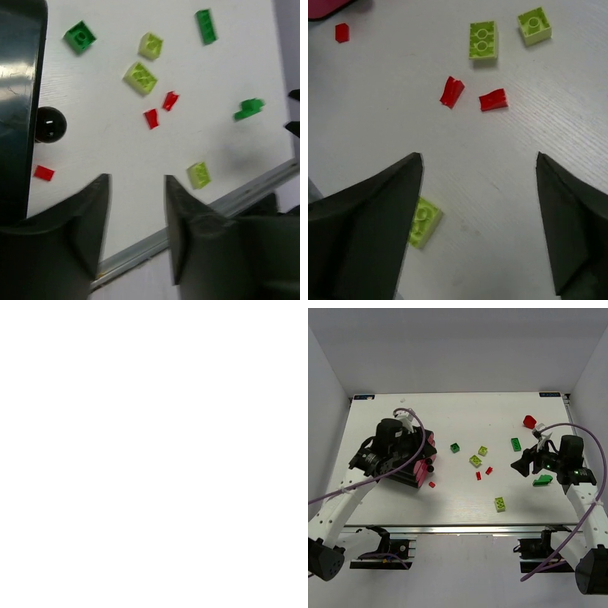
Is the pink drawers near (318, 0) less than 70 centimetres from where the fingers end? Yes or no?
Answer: yes
